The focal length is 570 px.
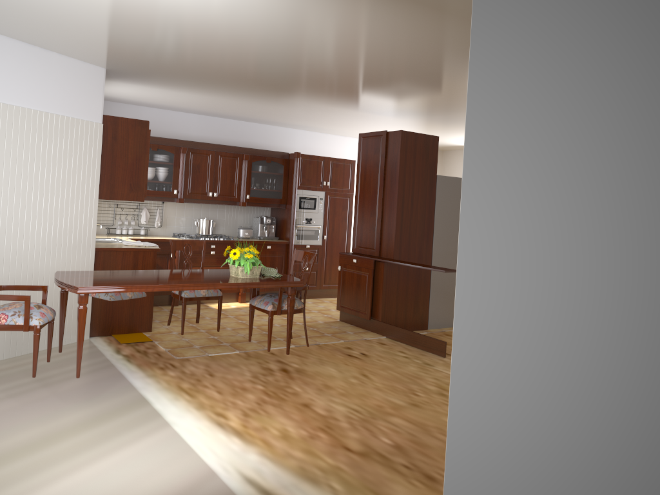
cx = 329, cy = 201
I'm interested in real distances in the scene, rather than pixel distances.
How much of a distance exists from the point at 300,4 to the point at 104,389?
281 centimetres

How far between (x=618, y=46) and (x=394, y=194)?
13.9ft

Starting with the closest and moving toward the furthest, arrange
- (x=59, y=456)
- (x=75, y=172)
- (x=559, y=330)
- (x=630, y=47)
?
(x=559, y=330)
(x=630, y=47)
(x=59, y=456)
(x=75, y=172)

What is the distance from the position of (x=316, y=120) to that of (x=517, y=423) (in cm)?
609

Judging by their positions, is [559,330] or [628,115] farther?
[628,115]

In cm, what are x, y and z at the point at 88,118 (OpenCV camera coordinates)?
(-213, -73, 502)

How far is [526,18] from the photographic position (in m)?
1.67

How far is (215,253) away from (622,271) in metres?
5.78

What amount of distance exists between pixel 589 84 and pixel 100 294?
3.79 metres

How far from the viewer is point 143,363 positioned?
14.7ft

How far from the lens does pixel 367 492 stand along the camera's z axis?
2.67 metres

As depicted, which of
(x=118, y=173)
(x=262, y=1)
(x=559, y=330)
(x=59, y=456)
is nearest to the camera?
(x=559, y=330)

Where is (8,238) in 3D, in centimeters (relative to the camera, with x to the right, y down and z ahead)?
(-246, 28, 436)

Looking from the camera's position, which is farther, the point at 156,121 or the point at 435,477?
the point at 156,121

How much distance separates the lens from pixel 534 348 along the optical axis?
1.73 metres

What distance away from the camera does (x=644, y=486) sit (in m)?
2.13

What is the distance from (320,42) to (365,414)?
2.50 metres

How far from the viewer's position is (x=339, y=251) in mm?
8296

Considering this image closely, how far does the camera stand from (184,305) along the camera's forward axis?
183 inches

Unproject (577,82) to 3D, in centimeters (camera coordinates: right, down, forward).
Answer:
(79, -38, 182)

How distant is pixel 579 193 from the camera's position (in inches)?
72.5

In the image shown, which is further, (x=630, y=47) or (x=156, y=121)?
(x=156, y=121)

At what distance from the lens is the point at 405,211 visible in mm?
6187
